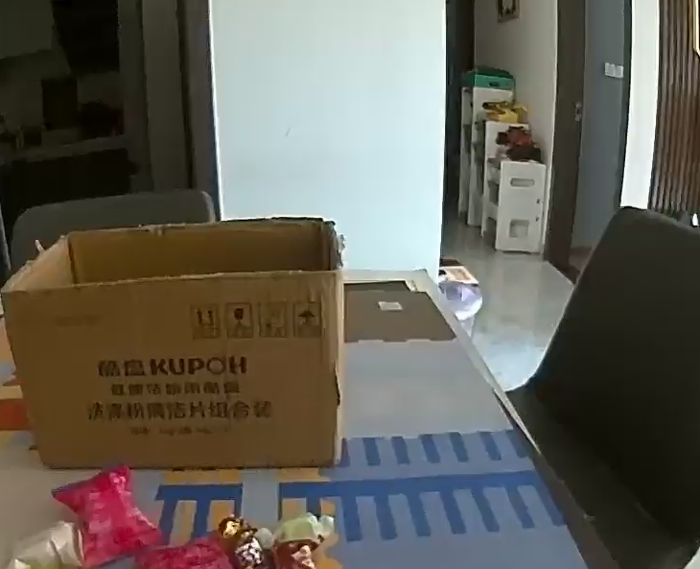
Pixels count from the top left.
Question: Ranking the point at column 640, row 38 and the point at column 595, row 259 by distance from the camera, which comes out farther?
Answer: the point at column 640, row 38

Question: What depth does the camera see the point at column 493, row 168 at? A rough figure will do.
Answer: 12 feet

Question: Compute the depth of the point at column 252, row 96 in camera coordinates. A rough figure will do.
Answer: 5 feet

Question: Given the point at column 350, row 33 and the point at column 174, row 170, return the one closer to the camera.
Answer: the point at column 350, row 33

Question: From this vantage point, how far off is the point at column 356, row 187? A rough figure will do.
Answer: 5 feet

